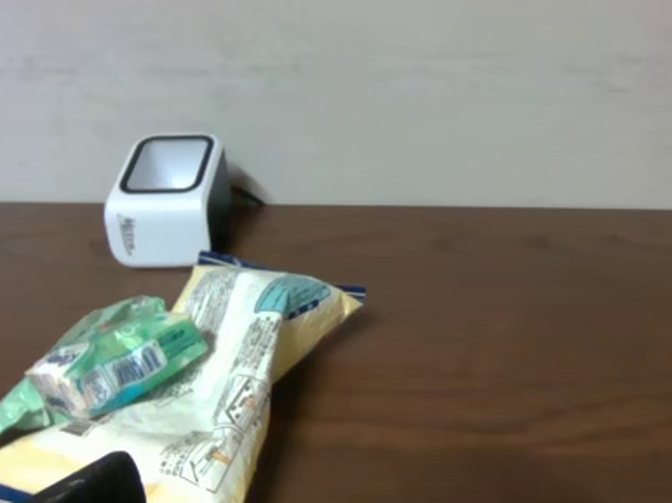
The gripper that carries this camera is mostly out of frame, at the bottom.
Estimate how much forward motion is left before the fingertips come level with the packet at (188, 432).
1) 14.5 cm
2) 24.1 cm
1) 14.5 cm
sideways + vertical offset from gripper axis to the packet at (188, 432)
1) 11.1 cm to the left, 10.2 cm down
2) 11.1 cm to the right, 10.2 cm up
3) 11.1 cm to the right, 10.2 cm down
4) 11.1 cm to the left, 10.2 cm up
1) 11.1 cm to the left, 10.2 cm down
